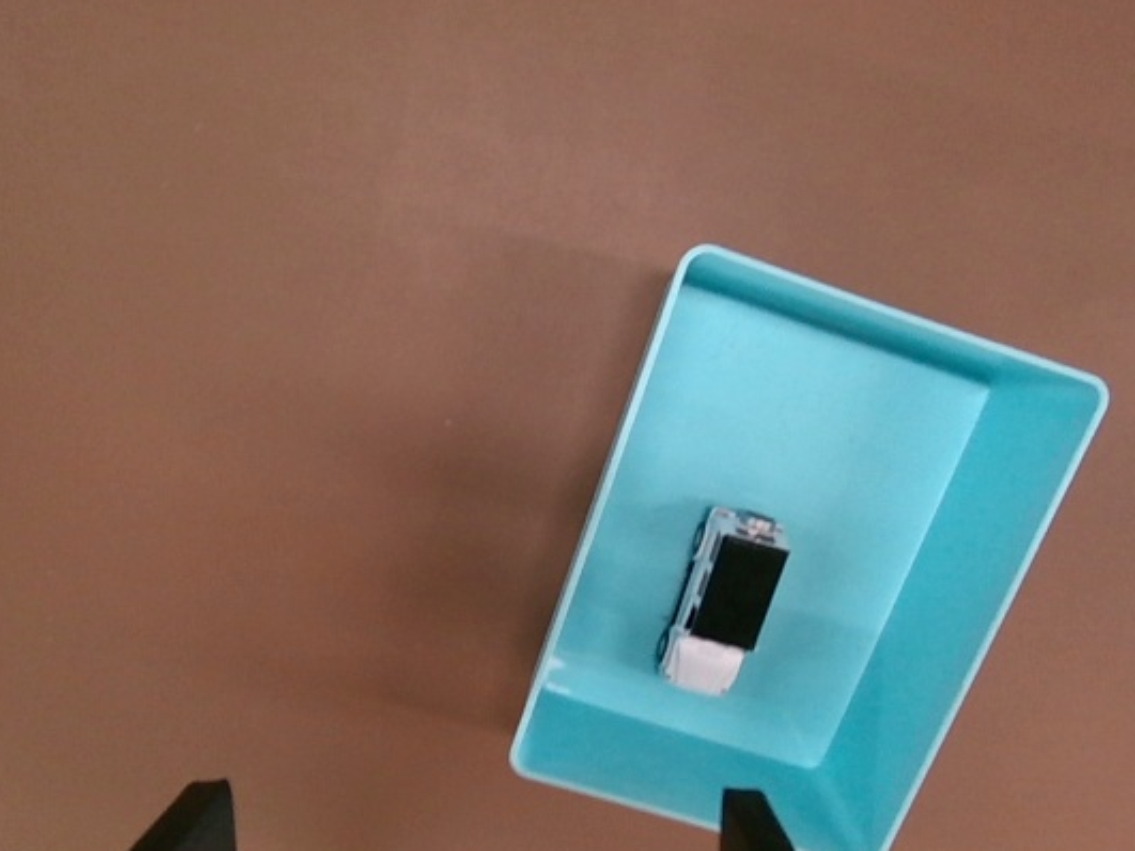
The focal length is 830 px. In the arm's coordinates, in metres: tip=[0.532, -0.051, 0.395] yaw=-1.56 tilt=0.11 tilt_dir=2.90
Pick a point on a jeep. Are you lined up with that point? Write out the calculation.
Jeep: at (727, 601)
Where the gripper would land: (532, 468)
Offset right in the picture ~ 0.121 m
Offset up in the picture ~ -0.075 m
Picture right, in the arm's axes = (cos(yaw), sin(yaw)) = (cos(-1.56), sin(-1.56)) = (0.011, -1.000)
Picture up, in the arm's axes = (-sin(yaw), cos(yaw)) = (1.000, 0.011)
Move = offset right * picture right + offset up * picture up = 0.121 * (0.011, -1.000) + (-0.075) * (1.000, 0.011) = (-0.074, -0.122) m
Goal = tip + move = (0.532, -0.051) + (-0.074, -0.122) = (0.458, -0.173) m
Distance to move = sqrt((-0.074)**2 + (-0.122)**2) = 0.143 m
Lined up (within 0.02 m)? 0.143 >= 0.02, so no
